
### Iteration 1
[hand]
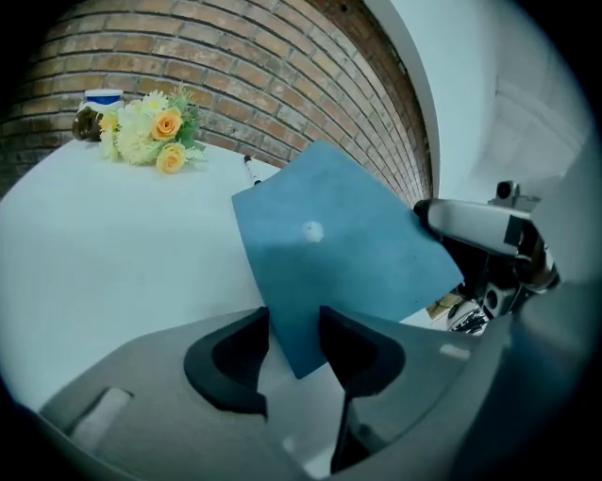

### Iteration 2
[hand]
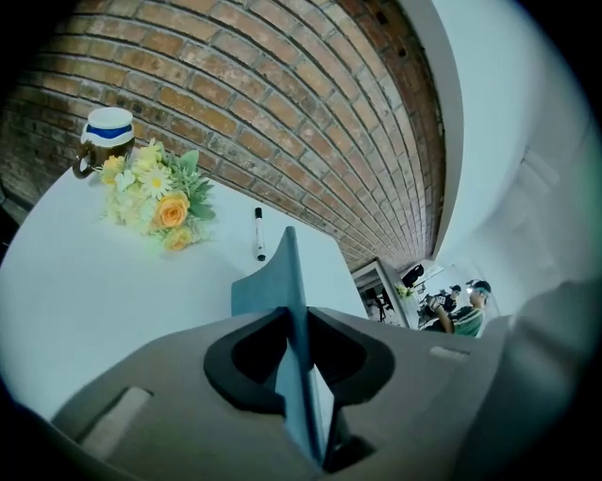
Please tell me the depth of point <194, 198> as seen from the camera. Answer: Somewhere near 179 mm.
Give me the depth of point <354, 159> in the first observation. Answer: Point <354, 159> in the first observation sits about 656 mm away.
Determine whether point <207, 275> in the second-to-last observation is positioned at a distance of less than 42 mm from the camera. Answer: No.
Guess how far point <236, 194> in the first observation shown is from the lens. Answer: Depth: 188 mm.
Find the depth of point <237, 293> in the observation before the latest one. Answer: 108 mm from the camera.
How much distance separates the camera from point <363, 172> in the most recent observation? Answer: Around 507 mm.
